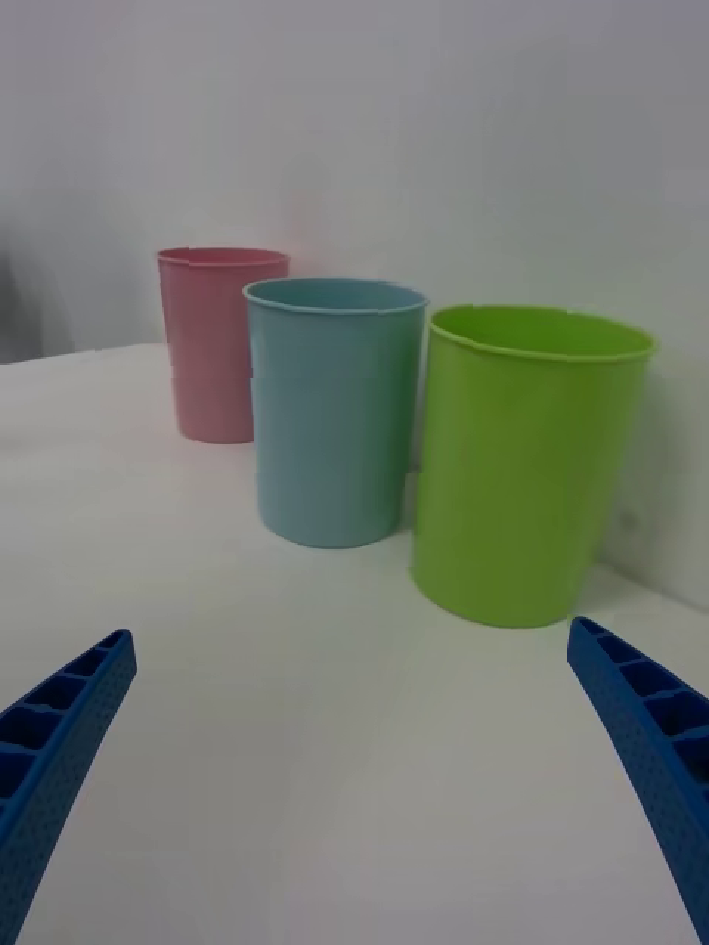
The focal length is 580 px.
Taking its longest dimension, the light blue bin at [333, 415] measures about 26.9 centimeters.
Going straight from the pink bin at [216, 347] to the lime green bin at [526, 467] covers 43.3 centimeters.
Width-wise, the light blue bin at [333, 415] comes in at 14.8 centimeters.
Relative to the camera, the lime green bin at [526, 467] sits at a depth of 39.4 centimeters.
